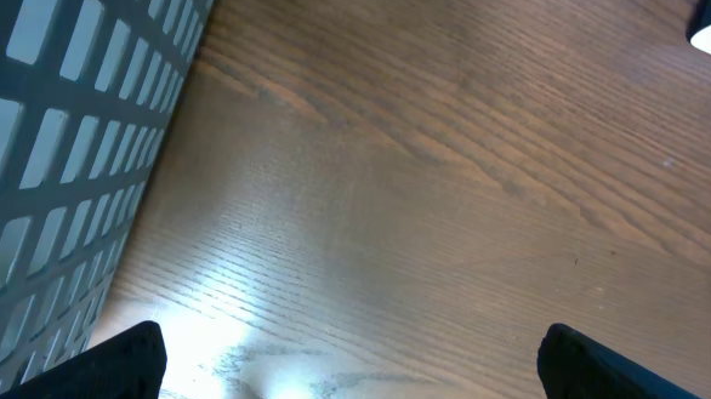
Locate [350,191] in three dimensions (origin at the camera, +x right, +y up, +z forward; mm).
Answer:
(-5, 7, 329)

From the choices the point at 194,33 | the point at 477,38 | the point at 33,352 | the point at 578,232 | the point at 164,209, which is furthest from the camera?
the point at 578,232

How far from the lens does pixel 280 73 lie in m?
0.313

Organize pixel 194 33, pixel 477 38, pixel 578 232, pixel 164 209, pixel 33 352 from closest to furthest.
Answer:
pixel 33 352, pixel 194 33, pixel 164 209, pixel 477 38, pixel 578 232

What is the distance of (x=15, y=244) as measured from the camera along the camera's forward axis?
124mm

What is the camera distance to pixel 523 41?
0.339 meters

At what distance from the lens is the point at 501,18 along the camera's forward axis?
1.098 ft

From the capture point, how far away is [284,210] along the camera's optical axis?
0.322 meters

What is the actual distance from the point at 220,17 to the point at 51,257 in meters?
0.222

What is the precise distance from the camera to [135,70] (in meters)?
0.167

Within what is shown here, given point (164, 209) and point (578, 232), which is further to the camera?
point (578, 232)

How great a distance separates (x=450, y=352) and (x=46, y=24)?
13.96 inches

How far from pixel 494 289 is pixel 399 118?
0.574 feet

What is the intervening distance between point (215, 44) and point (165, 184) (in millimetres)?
116

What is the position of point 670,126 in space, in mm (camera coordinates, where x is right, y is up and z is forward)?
(291, 67, 366)

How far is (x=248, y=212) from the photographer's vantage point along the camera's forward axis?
1.043 feet

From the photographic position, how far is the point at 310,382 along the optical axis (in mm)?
338

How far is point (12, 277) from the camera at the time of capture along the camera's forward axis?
0.423 feet

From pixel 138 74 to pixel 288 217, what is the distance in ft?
0.563

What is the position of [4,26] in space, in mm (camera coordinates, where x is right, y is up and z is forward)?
(-80, 40, 88)

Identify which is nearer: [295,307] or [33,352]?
[33,352]

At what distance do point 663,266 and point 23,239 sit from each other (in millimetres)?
480

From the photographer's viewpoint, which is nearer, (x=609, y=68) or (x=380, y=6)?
(x=380, y=6)
